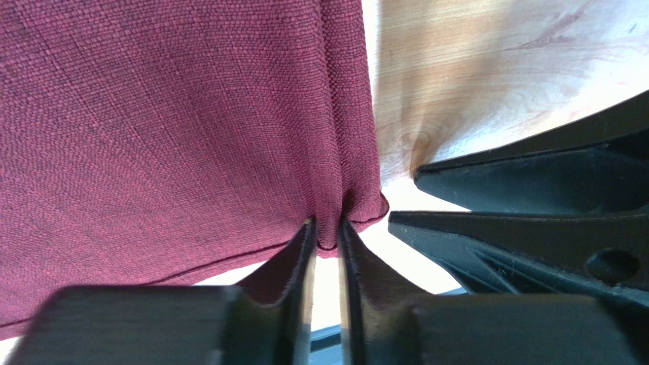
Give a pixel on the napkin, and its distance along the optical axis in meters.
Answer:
(191, 114), 0.100 meters

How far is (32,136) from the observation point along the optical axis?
0.305 ft

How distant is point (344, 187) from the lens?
5.28 inches

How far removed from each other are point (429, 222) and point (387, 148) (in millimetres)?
37

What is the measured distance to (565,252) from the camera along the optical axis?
0.081 meters

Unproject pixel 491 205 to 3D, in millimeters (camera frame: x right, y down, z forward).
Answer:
(67, 8, 136)

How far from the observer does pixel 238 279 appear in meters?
0.168

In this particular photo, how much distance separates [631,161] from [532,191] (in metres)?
0.032

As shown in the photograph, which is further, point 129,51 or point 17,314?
point 17,314

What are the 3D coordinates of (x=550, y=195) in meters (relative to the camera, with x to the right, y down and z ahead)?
(0.077, 0.004, 0.114)

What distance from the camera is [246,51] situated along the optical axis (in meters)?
0.091

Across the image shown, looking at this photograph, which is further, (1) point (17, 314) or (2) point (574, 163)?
(1) point (17, 314)

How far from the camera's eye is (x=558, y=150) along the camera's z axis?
10.1 cm

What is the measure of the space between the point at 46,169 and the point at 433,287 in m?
0.236

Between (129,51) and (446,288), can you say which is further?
(446,288)

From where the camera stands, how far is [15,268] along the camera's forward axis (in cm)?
12.5

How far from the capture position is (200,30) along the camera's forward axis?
8.5cm

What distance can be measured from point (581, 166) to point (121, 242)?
165 mm
